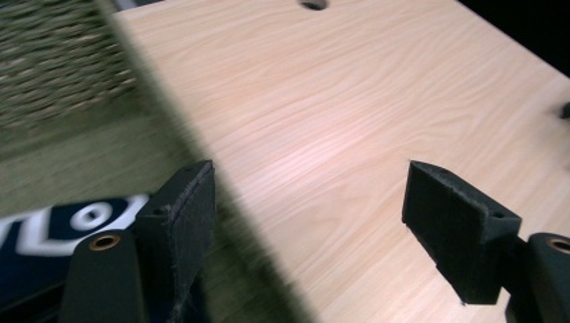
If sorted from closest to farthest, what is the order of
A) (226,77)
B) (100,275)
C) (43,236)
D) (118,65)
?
(100,275), (43,236), (118,65), (226,77)

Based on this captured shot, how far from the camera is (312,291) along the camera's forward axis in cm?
23.6

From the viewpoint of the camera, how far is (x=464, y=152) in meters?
0.33

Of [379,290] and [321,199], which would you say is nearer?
[379,290]

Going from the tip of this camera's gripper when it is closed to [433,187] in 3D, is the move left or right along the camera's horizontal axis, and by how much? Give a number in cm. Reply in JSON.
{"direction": "right", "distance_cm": 3.4}

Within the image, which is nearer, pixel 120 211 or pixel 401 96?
pixel 120 211

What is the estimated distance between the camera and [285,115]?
1.057ft

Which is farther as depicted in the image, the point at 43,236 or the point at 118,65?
the point at 118,65

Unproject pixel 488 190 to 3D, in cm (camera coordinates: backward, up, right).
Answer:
(-31.3, -3.1, 22.0)

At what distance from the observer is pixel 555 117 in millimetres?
393

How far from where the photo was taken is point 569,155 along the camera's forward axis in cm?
36.0

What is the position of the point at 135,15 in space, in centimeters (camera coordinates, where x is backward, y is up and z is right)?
(-36.9, 18.7, -19.2)

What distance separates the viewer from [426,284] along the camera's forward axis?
0.25m

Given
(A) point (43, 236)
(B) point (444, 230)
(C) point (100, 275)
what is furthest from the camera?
(A) point (43, 236)

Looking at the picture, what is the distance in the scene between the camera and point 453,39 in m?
0.45

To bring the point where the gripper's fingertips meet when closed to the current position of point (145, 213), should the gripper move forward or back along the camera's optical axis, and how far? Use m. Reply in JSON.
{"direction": "back", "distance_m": 0.047}

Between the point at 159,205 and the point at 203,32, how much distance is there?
356mm

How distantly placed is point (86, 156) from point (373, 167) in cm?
27.2

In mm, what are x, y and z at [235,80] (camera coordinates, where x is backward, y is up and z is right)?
(-338, 95, -57)

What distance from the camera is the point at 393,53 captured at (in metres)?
0.41

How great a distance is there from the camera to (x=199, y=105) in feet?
1.03

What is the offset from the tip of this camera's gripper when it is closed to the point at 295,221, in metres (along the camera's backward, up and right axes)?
(-0.149, -0.046, -0.001)

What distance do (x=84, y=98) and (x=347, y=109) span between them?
0.890ft

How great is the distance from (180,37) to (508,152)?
423 mm

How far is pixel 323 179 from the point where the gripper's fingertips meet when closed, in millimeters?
177

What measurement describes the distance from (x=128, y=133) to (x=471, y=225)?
28.3 centimetres

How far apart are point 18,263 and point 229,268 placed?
142 millimetres
